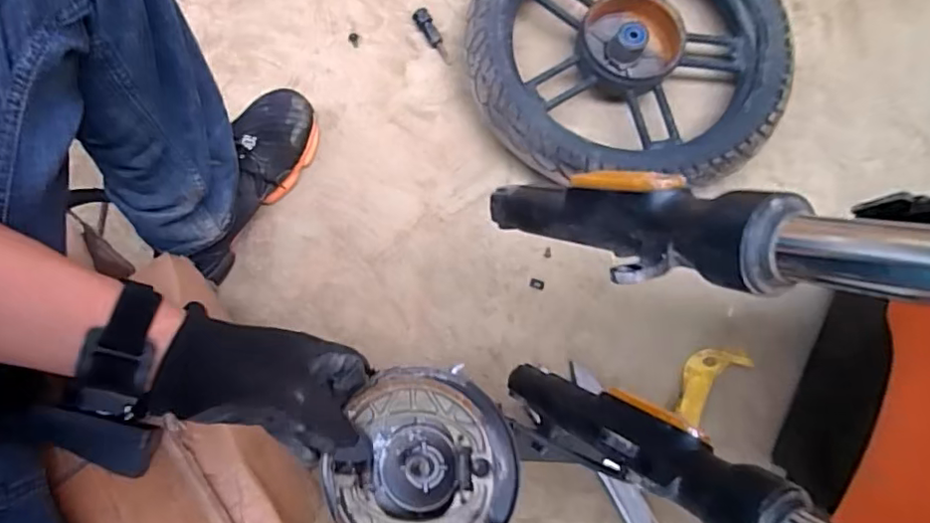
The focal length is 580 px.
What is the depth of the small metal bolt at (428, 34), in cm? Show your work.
Endpoints: (416, 9), (447, 62)
Real size ~ 8.0 cm
Size in the image = sqrt((447 - 416)**2 + (62 - 9)**2) = 61 px
Depth = focal length * real size / size in the image = 580 * 8.0 / 61 = 76.1 cm
